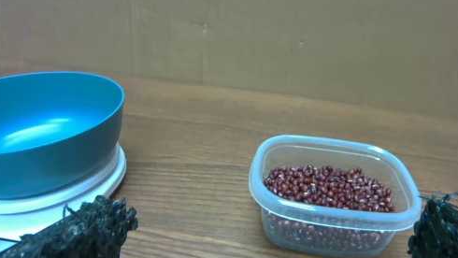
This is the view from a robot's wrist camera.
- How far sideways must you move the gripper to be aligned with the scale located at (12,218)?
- It comes to 23.2 cm left.
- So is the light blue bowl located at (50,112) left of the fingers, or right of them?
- My answer: left.
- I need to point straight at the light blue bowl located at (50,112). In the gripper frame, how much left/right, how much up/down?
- Move the gripper 27.2 cm left and 8.9 cm down.
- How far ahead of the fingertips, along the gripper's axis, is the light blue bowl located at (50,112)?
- 24.9 cm from the fingertips.
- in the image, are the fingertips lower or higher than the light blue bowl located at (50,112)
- The fingertips are lower in the image.
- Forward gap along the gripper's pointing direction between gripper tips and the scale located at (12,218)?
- I'd say 12.5 cm.
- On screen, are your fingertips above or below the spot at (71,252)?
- In the picture, the fingertips are above the spot at (71,252).
